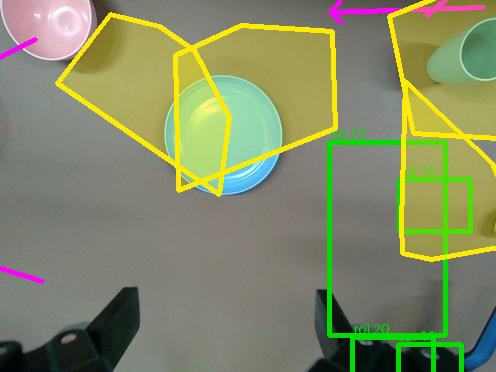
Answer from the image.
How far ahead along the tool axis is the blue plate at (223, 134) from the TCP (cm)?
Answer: Approx. 36.8 centimeters.
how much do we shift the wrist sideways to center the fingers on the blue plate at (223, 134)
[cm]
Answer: Just about 3.1 centimeters left.
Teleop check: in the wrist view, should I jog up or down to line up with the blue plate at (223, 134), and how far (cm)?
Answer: Offset is 10.9 centimeters up.
